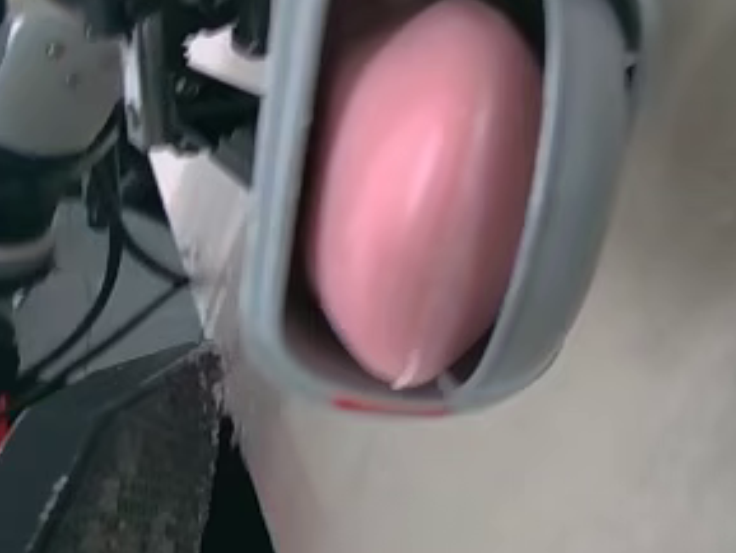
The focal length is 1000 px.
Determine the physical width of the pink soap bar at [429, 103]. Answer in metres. Around 0.024 metres across.
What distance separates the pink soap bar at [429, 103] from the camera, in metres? 0.102 metres.
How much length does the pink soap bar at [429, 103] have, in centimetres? Approximately 4.2 centimetres.
